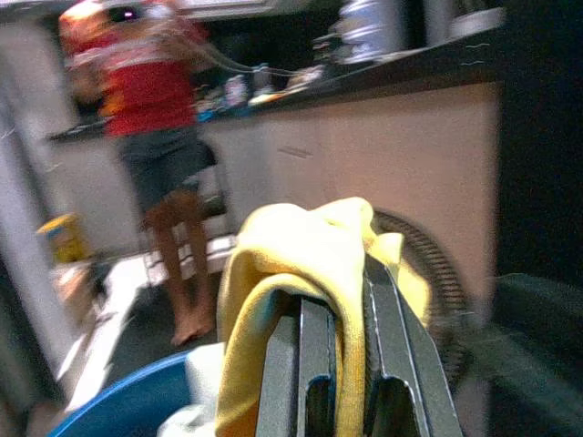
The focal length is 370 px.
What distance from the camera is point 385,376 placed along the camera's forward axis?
0.213 feet

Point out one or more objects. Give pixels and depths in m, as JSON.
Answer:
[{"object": "cloth", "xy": [291, 274], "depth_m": 0.080}]

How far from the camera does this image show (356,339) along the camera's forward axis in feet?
0.235

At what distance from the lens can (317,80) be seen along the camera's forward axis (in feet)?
3.946

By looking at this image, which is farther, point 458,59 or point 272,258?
point 458,59

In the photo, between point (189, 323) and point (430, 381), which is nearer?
point (430, 381)

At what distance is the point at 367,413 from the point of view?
0.068m

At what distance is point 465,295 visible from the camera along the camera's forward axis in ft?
1.797

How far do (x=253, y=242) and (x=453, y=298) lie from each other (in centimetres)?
53.1

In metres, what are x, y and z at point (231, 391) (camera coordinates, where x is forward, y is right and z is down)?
(0.084, -0.014, 0.039)

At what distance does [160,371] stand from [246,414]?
0.354 m

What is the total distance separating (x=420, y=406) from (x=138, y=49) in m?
1.482

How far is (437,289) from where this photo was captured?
55.3 cm

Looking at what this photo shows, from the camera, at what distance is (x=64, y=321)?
1.189 m

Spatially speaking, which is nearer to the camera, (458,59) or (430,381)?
(430,381)

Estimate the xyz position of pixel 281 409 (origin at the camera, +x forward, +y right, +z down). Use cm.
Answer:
(6.2, -0.2, 3.2)

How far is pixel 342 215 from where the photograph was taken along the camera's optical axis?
4.36 inches
